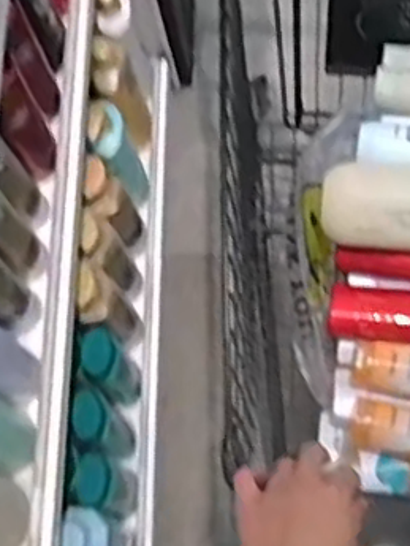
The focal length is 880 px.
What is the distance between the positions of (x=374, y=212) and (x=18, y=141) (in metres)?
0.409

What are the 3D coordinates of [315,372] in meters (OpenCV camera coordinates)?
(0.129, 0.116, 1.012)

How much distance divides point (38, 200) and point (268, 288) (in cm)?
31.4

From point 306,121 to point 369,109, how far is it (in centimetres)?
9.8

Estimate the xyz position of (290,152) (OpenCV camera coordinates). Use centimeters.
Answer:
(11.7, -16.4, 119.3)

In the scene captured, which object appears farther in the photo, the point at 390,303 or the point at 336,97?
the point at 336,97

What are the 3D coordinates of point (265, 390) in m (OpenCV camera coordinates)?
(0.077, 0.150, 1.122)

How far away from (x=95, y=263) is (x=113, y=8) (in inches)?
16.15

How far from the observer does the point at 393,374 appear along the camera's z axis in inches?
35.22

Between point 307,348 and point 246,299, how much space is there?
162mm

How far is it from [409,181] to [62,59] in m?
0.485

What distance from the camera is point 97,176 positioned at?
1223mm

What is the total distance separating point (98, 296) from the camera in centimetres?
120.1

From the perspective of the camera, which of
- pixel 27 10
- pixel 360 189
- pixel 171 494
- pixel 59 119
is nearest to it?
pixel 360 189

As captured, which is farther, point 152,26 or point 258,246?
point 152,26

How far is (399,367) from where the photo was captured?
0.894 meters

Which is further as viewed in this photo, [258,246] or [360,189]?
[258,246]

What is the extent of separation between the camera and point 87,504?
3.669 feet

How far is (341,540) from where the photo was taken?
2.013 feet

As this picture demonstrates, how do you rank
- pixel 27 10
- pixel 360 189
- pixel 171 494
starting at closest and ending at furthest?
1. pixel 360 189
2. pixel 27 10
3. pixel 171 494

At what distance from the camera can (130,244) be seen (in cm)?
135.1

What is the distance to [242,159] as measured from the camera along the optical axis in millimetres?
1210

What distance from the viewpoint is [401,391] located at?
35.22 inches
